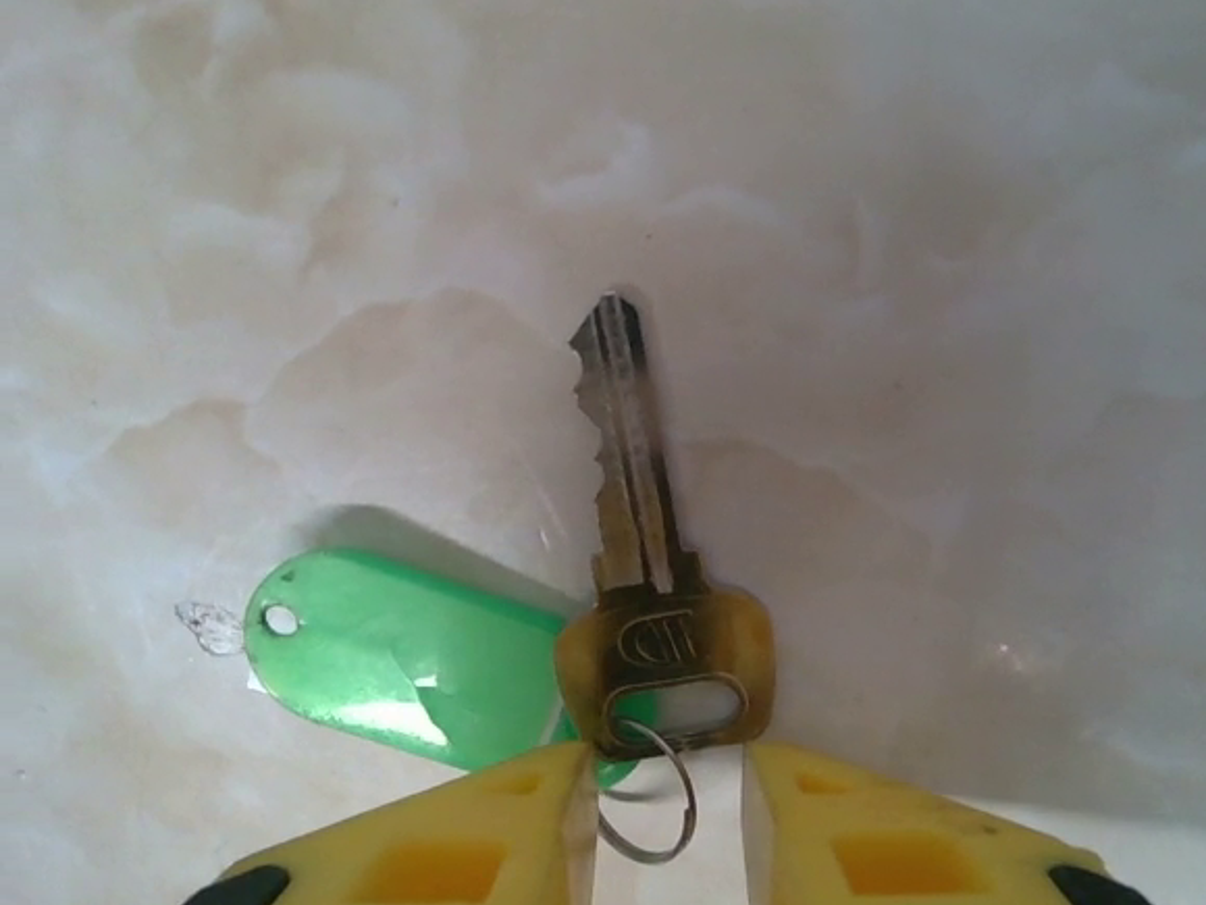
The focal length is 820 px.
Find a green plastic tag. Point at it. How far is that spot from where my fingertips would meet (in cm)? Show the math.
Where the fingertips would meet: at (671, 780), depth ≈ 9.3 cm
Green plastic tag: at (412, 660), depth ≈ 9.9 cm
Forward = object depth - fingertip depth = 9.9 - 9.3 = 0.6 cm
Right of the fingertips ≈ -3.1 cm
Down from the fingertips ≈ -1.2 cm
Straight-line distance = √(forward² + right² + down²) = √(0.6² + (-3.1)² + (-1.2)²) = 3.4 cm
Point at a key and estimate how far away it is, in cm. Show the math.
Pixel: (662, 629)
Edge pixels: (606, 297), (680, 750)
Size in pixels = √((680 - 606)² + (750 - 297)²) = 459 px
Real size ≈ 5.3 cm
Distance from the camera = focal length × real size / size in pixels = 820 × 5.3 / 459 = 9.5 cm
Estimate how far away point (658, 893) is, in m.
0.108
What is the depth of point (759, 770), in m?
0.080
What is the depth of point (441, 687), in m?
0.099
